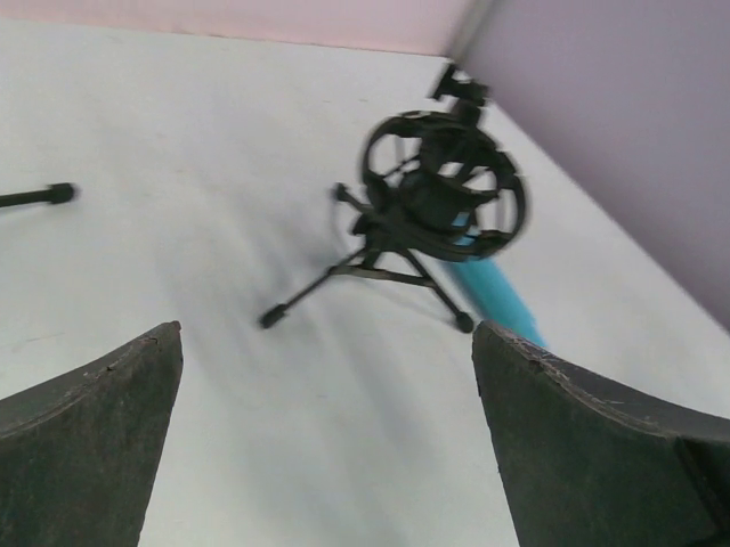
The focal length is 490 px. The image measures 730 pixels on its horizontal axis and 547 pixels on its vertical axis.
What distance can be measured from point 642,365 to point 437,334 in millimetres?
248

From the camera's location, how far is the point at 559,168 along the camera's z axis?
0.768 meters

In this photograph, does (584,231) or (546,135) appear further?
(546,135)

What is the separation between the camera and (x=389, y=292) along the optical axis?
447 millimetres

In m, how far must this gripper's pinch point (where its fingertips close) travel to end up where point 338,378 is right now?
0.227

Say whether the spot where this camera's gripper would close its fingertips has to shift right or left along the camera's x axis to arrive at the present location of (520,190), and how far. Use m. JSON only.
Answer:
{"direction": "right", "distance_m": 0.098}

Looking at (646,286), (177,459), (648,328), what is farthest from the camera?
(646,286)

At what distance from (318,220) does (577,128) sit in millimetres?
538

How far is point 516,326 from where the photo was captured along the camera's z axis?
45.5 centimetres

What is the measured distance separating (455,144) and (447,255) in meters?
0.068

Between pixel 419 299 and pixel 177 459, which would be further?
pixel 419 299

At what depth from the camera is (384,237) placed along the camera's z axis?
0.392 m

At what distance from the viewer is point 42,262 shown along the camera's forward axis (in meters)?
0.328

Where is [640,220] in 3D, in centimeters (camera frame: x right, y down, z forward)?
(41.1, -8.0, 75.9)

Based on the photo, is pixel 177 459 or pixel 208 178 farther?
pixel 208 178

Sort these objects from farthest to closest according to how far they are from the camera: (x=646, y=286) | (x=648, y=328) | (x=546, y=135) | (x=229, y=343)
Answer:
(x=546, y=135), (x=646, y=286), (x=648, y=328), (x=229, y=343)

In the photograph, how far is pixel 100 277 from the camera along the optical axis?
1.114 ft

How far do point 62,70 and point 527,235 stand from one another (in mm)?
538

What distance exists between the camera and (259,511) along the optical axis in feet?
0.938

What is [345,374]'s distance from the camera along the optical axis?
372mm

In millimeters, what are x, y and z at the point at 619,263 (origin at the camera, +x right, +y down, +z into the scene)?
(326, -12, 650)

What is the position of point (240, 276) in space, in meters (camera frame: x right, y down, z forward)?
(-0.101, 0.002, 0.390)

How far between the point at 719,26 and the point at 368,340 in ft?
2.060

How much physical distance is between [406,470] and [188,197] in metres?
0.286

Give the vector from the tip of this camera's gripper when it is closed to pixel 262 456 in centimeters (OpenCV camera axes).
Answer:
(-5.4, 9.7, 15.8)

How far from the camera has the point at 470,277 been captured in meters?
0.484

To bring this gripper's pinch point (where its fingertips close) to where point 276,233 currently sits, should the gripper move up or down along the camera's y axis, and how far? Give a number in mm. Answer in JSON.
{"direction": "up", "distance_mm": 56}
